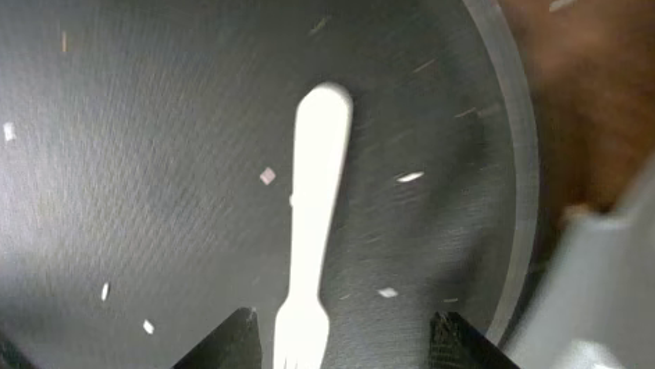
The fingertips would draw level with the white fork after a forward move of 14.5 cm.
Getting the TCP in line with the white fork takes 1.0 cm left and 0.6 cm up.
